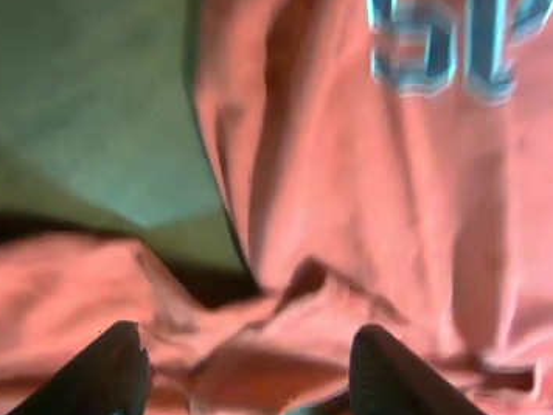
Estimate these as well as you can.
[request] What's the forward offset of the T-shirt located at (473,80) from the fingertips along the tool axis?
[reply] That'd be 0.108 m.
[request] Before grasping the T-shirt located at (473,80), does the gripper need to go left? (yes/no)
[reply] No
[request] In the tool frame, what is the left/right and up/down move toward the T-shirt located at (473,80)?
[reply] Move 0.082 m right and 0.022 m up.
